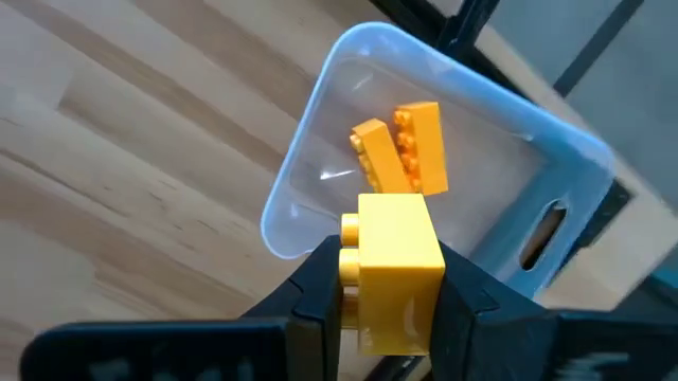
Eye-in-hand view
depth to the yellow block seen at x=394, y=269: 80 millimeters
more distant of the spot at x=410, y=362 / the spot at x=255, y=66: the spot at x=410, y=362
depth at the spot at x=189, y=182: 258 millimeters
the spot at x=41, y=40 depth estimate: 217 millimeters
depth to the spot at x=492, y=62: 259 millimeters
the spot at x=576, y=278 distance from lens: 347 millimeters
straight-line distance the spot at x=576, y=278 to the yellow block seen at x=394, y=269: 357 millimeters
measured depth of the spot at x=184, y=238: 272 millimeters
